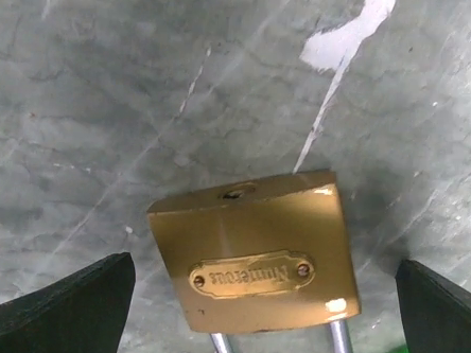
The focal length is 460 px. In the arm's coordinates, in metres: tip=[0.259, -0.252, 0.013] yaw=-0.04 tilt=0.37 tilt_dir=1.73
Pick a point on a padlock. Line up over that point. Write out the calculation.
Padlock: pixel (249, 235)
Where the gripper would land: (265, 268)
Offset right in the picture ≈ -0.003 m
Offset up in the picture ≈ 0.021 m
Picture right, in the arm's axes = (cos(yaw), sin(yaw)) = (cos(-0.04), sin(-0.04)) = (0.999, -0.040)
Picture up, in the arm's axes = (-sin(yaw), cos(yaw)) = (0.040, 0.999)
Move = offset right × picture right + offset up × picture up = -0.003 × (0.999, -0.040) + 0.021 × (0.040, 0.999) = (-0.002, 0.021) m
Target = tip + move = (0.259, -0.252) + (-0.002, 0.021) = (0.257, -0.231) m
Distance to move = √((-0.002)² + 0.021²) = 0.021 m
Already lined up (within 0.02 m)? 0.021 ≥ 0.02, so no
